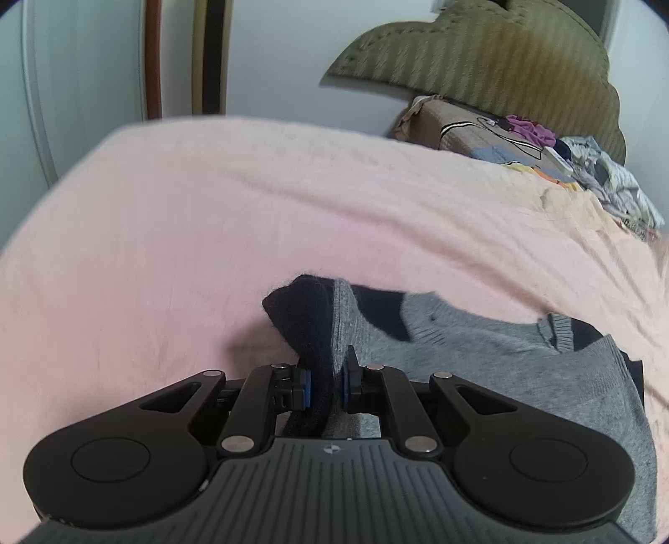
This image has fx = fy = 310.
the spot at (331, 478) z distance from camera (centimeters) = 5.2
larger camera distance the bed at (209, 234) or the spot at (396, 137) = spot at (396, 137)
distance between the spot at (516, 506) and the spot at (123, 509) (centimeters) = 7.2
camera-to-sweater at (481, 360) distance (centimeters) = 22.4
distance camera to the headboard at (481, 55) (centimeters) = 95.4
